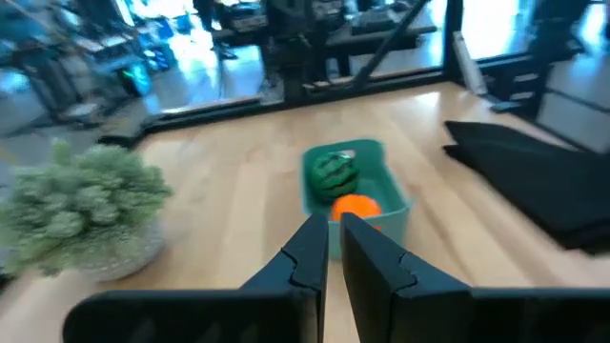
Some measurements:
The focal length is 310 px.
which is nearer, pixel 329,168 or pixel 172,177

Pixel 329,168.

Determine whether pixel 116,109 is positioned farther from the camera than pixel 468,153. (Y/N)

Y.

distance from camera to pixel 372,75 in metres?

0.760 metres.

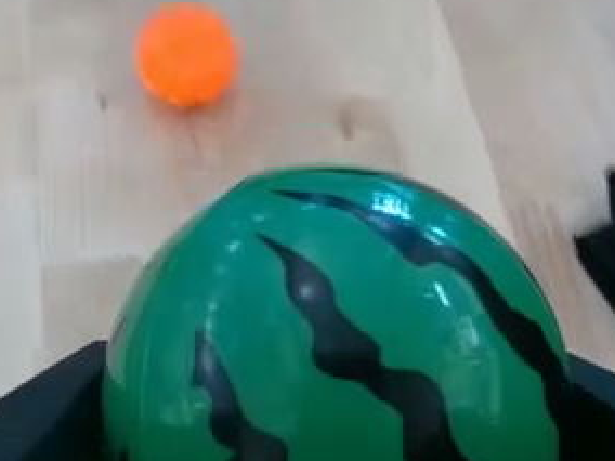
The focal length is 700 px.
which is nearer, pixel 55,83 or pixel 356,397

Pixel 356,397.

Determine whether pixel 55,146 is positioned farther from the camera than pixel 390,310. (Y/N)

Y.

distance from camera to pixel 568,215 in metres?

0.364 metres.

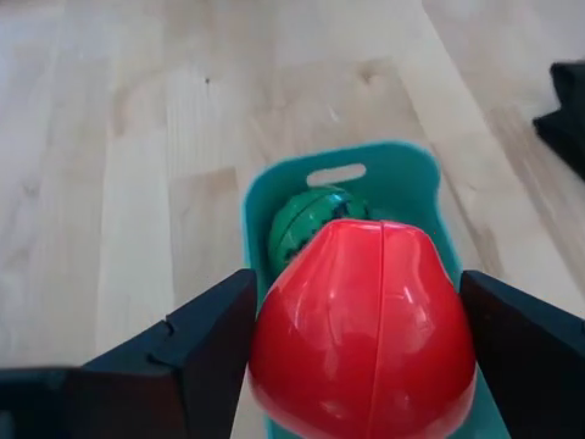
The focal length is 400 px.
which is nearer, pixel 483,90 or pixel 546,243

Pixel 546,243.

Determine whether pixel 295,251 is positioned farther from the camera than pixel 306,44. (Y/N)

N.

distance from camera to pixel 207,83 in metres?

0.327 metres.

